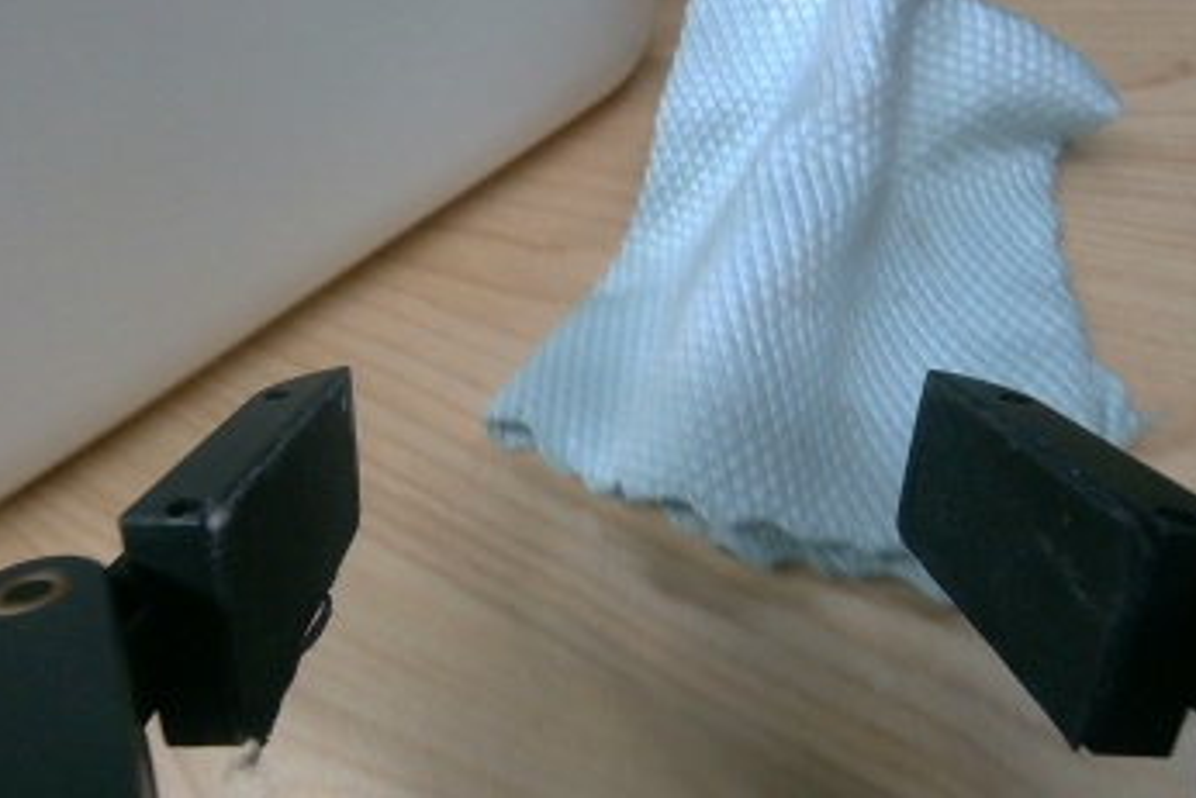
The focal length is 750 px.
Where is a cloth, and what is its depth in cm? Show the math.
Position in the image: (838, 264)
Opposite edges: (647, 174), (1125, 400)
Size in pixels = √((1125 - 647)² + (400 - 174)²) = 529 px
True size ≈ 10.1 cm
Distance from the camera = focal length × true size / size in pixels = 750 × 10.1 / 529 = 14.3 cm
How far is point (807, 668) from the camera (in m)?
0.120
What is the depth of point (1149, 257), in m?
0.148
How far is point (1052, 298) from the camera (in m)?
0.140
